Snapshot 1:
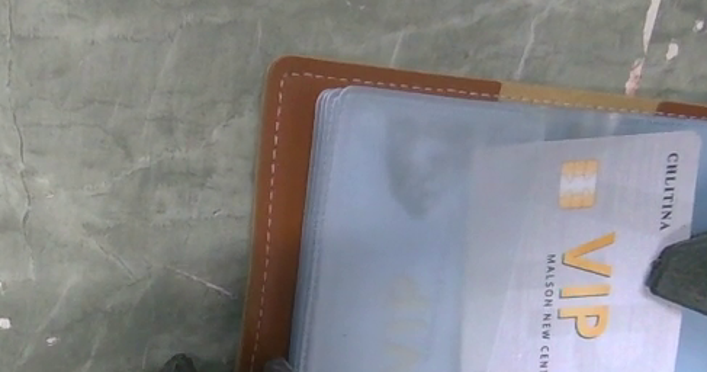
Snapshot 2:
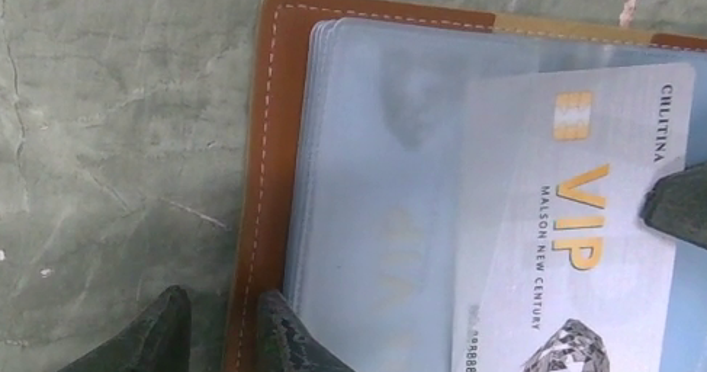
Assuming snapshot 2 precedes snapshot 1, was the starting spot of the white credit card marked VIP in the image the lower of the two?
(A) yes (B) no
(B)
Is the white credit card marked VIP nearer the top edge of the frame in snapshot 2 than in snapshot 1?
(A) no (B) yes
(B)
